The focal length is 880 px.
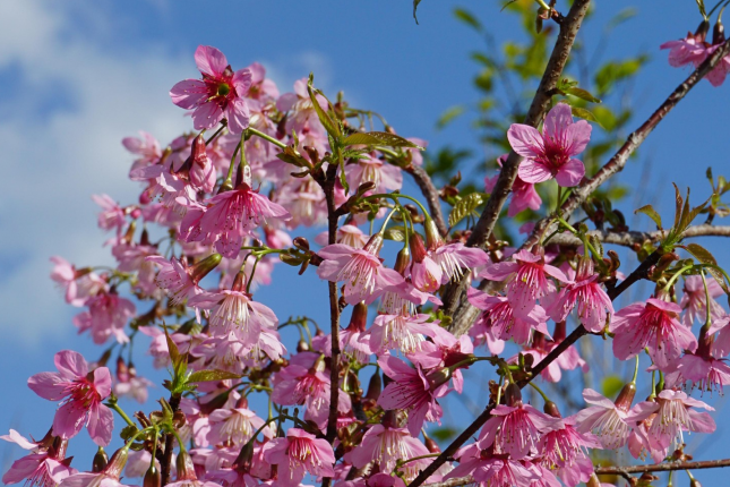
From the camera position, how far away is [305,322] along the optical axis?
213 cm

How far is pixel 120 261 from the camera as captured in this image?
116 inches

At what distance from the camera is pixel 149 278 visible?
2.93 m

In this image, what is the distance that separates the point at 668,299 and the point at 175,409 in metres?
0.91

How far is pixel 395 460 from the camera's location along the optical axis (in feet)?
5.24

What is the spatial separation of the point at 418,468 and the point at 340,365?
0.28 meters

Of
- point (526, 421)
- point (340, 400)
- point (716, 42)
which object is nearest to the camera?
point (526, 421)

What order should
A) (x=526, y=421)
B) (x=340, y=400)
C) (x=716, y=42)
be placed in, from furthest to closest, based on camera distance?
1. (x=716, y=42)
2. (x=340, y=400)
3. (x=526, y=421)

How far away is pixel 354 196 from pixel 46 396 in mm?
656

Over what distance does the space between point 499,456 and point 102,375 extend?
704mm

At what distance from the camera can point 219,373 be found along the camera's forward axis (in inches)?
63.9

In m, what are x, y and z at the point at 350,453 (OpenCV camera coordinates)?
(-0.03, 0.37, 1.56)

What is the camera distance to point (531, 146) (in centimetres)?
157

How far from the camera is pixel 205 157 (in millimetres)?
1768

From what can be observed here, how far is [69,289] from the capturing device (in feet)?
10.1

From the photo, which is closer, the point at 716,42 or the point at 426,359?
the point at 426,359

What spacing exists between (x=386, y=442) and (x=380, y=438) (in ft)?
0.04

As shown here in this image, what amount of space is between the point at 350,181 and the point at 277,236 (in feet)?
1.87

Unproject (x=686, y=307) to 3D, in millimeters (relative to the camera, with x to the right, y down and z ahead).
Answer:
(732, 145, 1981)

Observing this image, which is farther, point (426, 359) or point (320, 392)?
point (320, 392)

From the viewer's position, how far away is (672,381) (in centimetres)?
159

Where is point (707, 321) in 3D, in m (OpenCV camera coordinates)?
(0.60, 0.14, 1.52)
